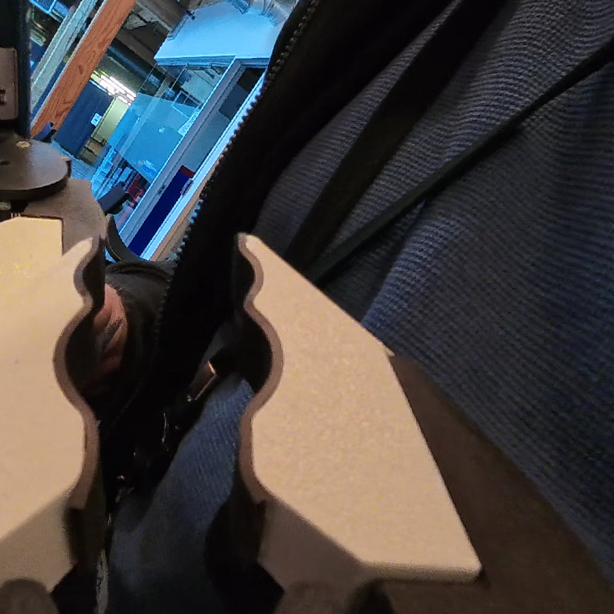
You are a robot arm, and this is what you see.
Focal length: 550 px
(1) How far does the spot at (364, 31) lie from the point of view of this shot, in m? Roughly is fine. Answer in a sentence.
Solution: Looking through the camera, the spot at (364, 31) is about 0.26 metres away.
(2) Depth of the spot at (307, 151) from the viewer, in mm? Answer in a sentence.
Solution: The distance between the lens and the spot at (307, 151) is 275 millimetres.
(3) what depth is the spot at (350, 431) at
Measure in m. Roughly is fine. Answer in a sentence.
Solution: The estimated depth of the spot at (350, 431) from the camera is 0.08 metres.
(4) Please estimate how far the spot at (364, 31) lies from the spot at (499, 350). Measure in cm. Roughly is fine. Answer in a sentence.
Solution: The spot at (364, 31) and the spot at (499, 350) sit about 16 centimetres from each other.
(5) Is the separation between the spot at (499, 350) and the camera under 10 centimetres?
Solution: No.
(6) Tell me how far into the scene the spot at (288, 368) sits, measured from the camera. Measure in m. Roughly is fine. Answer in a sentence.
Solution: The distance from the camera to the spot at (288, 368) is 0.09 metres.
